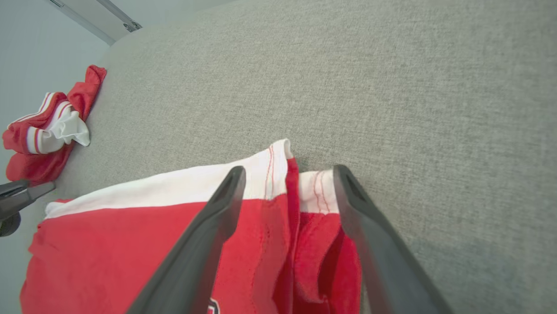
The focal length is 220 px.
Compute the depth of the surface at (391, 245) in camera coordinates. [centimetres] Return JSON.
Answer: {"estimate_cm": 6.4}
the depth at the surface at (392, 134) in centimetres? Return JSON.
Answer: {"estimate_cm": 11.8}
The surface at (391, 245) from the surface at (59, 181), distance in centimetres? Return JSON.
Answer: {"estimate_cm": 43.8}
What is the depth value of the surface at (516, 264) in centimetres? Return JSON.
Answer: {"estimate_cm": 8.0}
